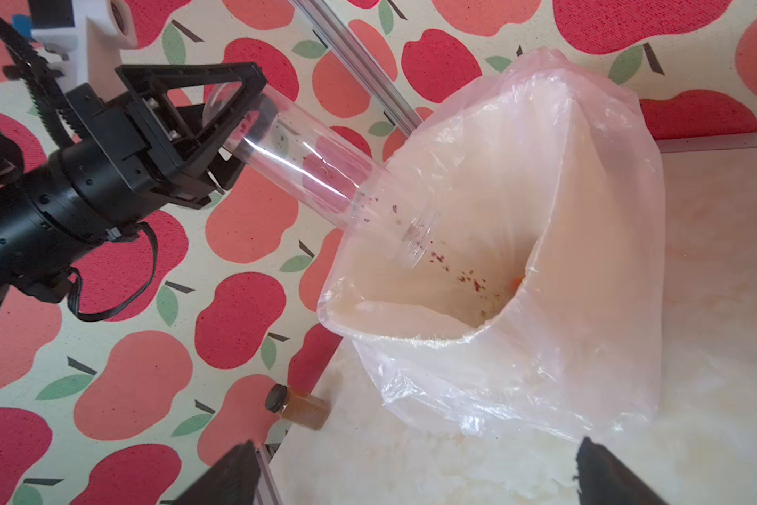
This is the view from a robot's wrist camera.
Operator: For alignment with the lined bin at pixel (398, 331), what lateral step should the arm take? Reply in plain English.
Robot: 1.2cm to the left, approximately.
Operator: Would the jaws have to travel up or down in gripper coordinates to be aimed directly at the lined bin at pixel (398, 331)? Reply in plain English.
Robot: Move the gripper down.
